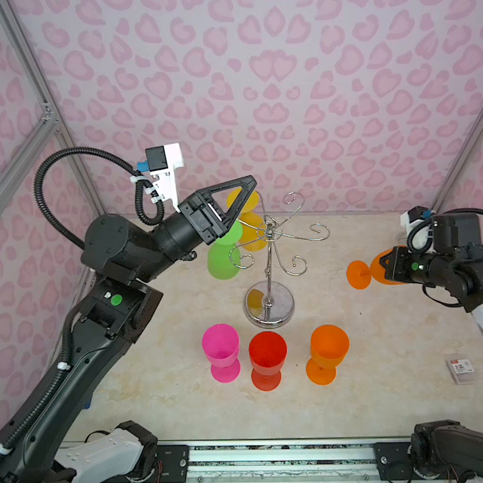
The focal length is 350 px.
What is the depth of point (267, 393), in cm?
85.2
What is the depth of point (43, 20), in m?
0.795
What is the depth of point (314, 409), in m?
0.825
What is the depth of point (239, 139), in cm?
104.0
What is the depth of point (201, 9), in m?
0.791
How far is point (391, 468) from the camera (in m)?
0.737
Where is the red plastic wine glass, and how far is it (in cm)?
(268, 350), 75.2 cm
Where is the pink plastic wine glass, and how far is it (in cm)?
(221, 343), 79.3 cm
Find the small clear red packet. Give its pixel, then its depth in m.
(462, 370), 0.850 m
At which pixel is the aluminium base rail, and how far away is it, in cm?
(349, 473), 73.9 cm
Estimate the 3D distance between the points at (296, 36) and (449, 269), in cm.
64.9
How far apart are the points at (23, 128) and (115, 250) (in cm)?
68.3
